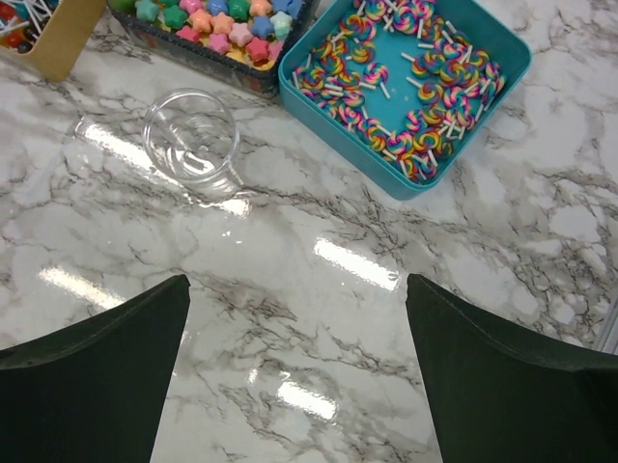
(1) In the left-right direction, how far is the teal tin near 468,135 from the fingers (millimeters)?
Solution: 165 to the right
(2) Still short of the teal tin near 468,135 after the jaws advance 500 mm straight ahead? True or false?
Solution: false
